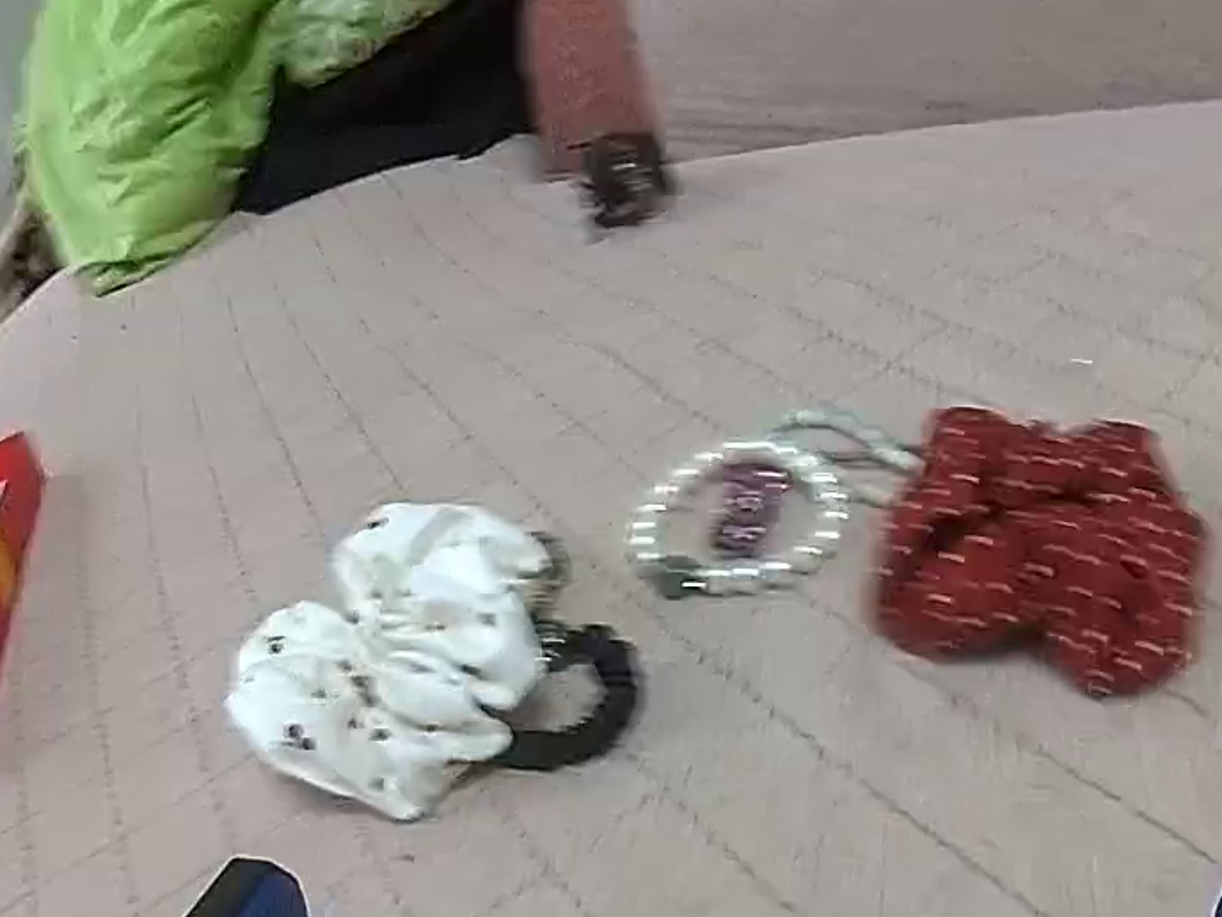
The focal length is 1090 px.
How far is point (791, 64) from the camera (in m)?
0.650
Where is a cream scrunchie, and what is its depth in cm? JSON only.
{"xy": [380, 695], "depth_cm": 24.9}
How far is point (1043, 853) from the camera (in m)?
0.215
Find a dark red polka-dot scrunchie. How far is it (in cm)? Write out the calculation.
Location: (1022, 526)
Edge pixels: (886, 529), (1198, 570)
Apparent size = sqrt((1198 - 886)^2 + (570 - 529)^2) = 315 px
Actual size: about 7.7 cm
Depth = focal length * actual size / apparent size = 1090 * 7.7 / 315 = 26.6 cm
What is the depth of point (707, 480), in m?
0.361
